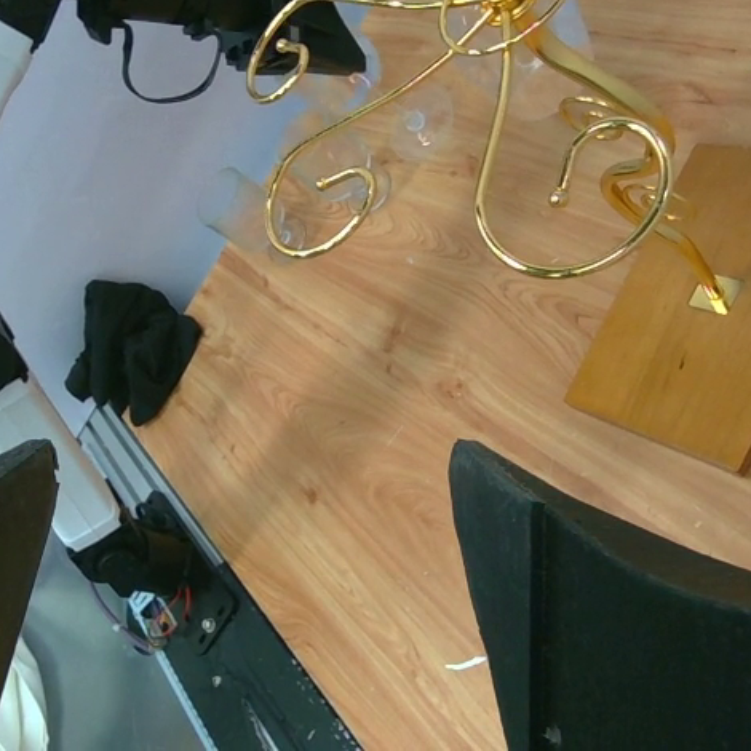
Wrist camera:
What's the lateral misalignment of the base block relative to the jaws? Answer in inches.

right by 10.8

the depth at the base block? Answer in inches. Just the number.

17.7

